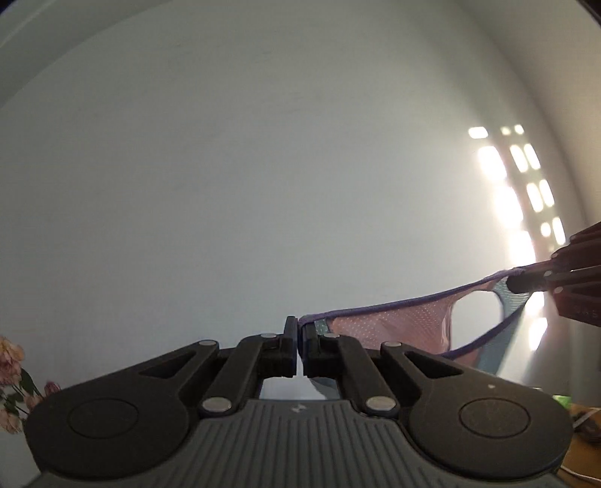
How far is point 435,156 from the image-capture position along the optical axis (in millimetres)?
686

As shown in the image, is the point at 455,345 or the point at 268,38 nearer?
the point at 455,345

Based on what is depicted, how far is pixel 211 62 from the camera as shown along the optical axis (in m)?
0.715

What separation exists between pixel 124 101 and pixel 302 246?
76.8cm

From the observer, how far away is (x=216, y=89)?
702 millimetres

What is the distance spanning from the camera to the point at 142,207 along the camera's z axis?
66.0cm

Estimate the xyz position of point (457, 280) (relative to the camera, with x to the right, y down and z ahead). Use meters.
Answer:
(0.407, 0.070, 0.650)

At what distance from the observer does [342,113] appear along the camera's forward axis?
69.4 centimetres

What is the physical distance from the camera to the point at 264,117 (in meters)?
0.690

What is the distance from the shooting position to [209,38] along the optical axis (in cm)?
73.1

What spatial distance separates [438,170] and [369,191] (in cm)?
21.9

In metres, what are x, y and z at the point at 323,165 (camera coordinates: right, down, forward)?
(0.059, -0.218, 0.675)

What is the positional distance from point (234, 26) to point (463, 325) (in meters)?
1.199

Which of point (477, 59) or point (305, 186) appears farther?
point (477, 59)

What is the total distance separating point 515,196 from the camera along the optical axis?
0.680 meters

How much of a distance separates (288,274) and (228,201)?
0.756 feet

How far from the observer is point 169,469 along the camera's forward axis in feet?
0.126

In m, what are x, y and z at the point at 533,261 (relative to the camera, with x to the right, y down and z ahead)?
(0.733, 0.024, 0.659)

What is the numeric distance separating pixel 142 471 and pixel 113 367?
0.801 meters

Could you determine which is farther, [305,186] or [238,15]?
[238,15]

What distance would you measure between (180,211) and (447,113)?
82.3 centimetres
